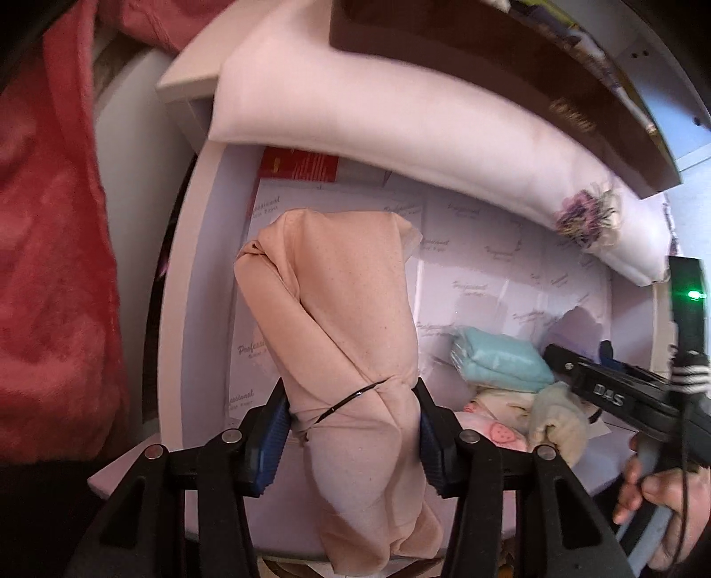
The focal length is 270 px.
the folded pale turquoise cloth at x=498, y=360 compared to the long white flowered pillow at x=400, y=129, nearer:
The long white flowered pillow
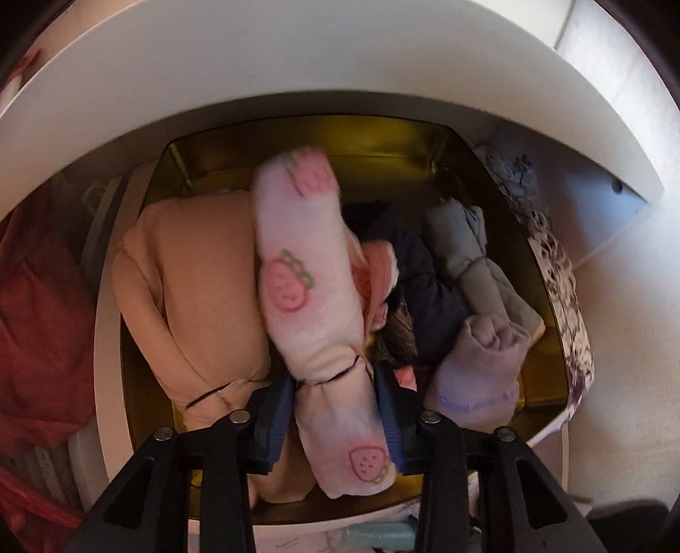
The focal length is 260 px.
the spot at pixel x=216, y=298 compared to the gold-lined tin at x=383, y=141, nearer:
The spot at pixel x=216, y=298
